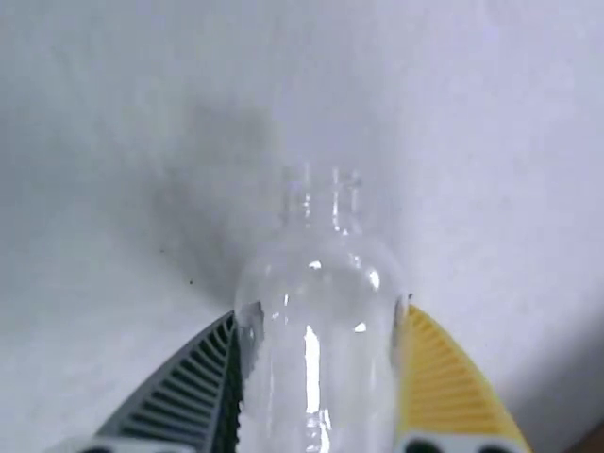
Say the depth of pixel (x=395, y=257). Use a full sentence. Measured from the camera, pixel (x=395, y=257) is 5.4 in away.
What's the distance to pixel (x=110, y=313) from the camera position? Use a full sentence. Along the camera's viewing axis, pixel (x=110, y=313) is 4.9 in out.
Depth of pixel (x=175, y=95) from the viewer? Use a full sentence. In this image, the depth of pixel (x=175, y=95) is roughly 4.5 in.
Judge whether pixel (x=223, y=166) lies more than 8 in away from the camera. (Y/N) N
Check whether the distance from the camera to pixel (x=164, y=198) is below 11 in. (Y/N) Y
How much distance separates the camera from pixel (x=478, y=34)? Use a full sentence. The estimated depth of pixel (x=478, y=34) from the camera is 5.0 in.
